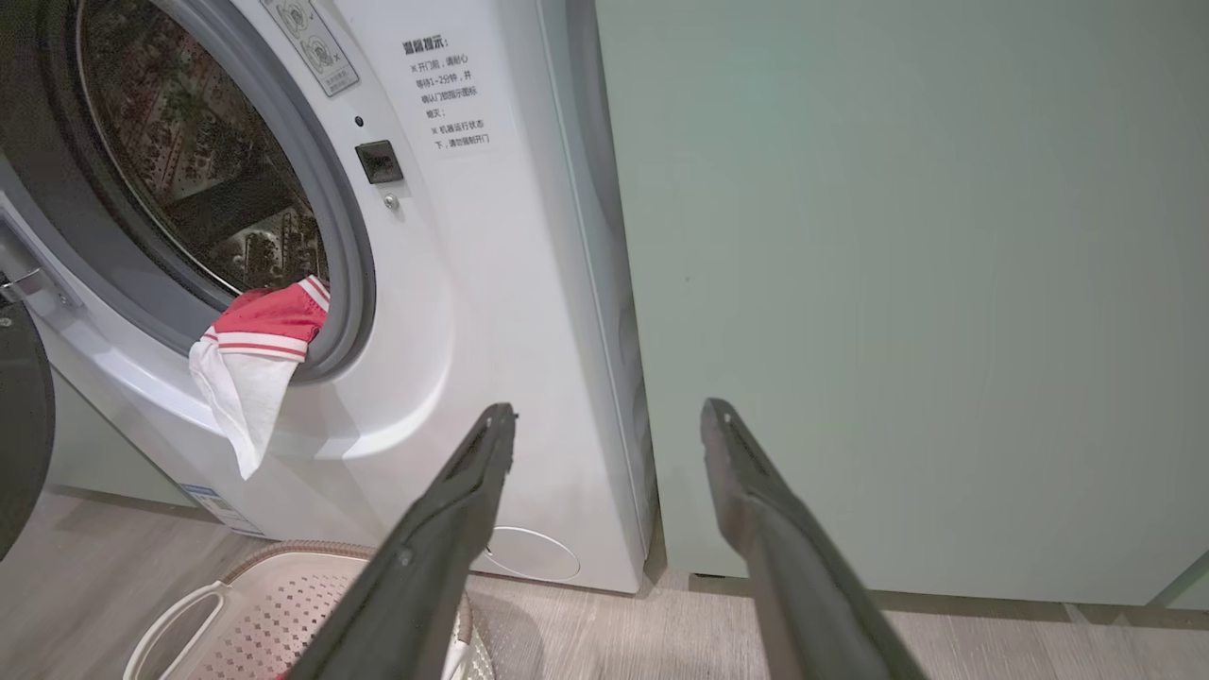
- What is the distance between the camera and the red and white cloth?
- The red and white cloth lies at roughly 371 millimetres from the camera.
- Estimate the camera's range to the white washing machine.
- The camera is separated from the white washing machine by 233 millimetres.
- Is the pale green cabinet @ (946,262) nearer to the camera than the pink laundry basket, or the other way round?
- Out of the pink laundry basket and the pale green cabinet @ (946,262), closest to the camera is the pale green cabinet.
